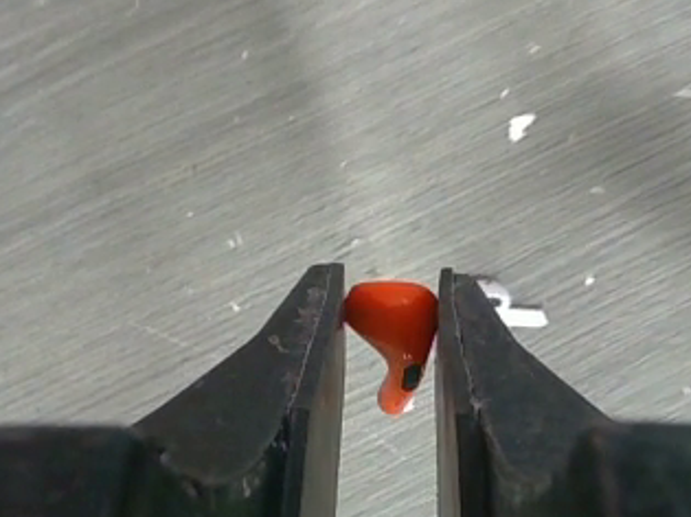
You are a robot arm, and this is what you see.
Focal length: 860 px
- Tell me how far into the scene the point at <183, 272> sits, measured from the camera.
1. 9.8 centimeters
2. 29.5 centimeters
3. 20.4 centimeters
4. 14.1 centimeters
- 2. 29.5 centimeters
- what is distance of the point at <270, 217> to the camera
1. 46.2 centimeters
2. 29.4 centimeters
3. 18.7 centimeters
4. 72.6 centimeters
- 2. 29.4 centimeters
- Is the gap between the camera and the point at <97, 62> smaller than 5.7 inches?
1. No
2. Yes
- 1. No
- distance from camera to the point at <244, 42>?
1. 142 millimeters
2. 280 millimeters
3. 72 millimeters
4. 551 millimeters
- 2. 280 millimeters
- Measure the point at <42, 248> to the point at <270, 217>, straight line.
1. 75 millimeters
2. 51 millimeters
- 1. 75 millimeters
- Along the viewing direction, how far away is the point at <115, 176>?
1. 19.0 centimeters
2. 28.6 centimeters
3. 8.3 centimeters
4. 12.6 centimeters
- 2. 28.6 centimeters
